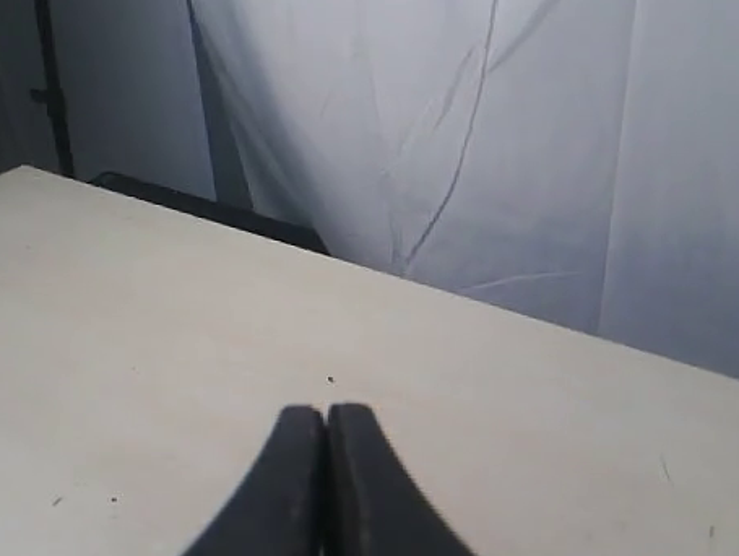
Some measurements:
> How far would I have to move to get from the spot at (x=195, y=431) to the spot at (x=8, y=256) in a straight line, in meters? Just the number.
0.41
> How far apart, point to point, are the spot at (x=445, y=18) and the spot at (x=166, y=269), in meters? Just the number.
0.41
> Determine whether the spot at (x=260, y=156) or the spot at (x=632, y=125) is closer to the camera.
spot at (x=632, y=125)
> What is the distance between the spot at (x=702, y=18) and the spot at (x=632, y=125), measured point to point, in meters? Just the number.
0.12
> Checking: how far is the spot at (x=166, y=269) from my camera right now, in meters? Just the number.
0.89
